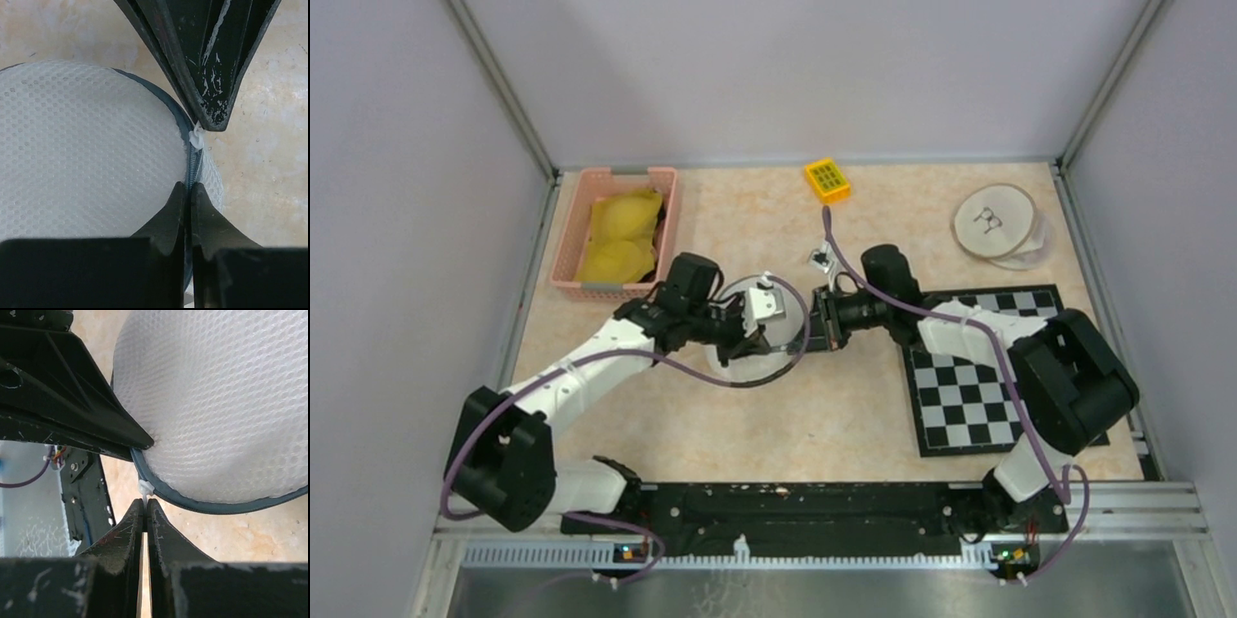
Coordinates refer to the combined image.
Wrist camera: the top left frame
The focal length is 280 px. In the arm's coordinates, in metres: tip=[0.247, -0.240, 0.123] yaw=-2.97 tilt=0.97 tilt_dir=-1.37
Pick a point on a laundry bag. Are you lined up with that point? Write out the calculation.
Laundry bag: at (42, 160)
Where the gripper would land if it went straight down: (195, 186)
Offset right in the picture ≈ -0.082 m
Offset up in the picture ≈ 0.016 m
Picture right, in the arm's axes = (cos(yaw), sin(yaw)) = (cos(-2.97), sin(-2.97)) = (-0.985, -0.171)
Picture up, in the arm's axes = (-sin(yaw), cos(yaw)) = (0.171, -0.985)
Move = offset right × picture right + offset up × picture up = -0.082 × (-0.985, -0.171) + 0.016 × (0.171, -0.985) = (0.084, -0.002) m
Goal = tip + move = (0.247, -0.240) + (0.084, -0.002) = (0.331, -0.242) m
Length of the move = √(0.084² + (-0.002)²) = 0.084 m
Lined up (within 0.02 m)? 0.084 ≥ 0.02, so no
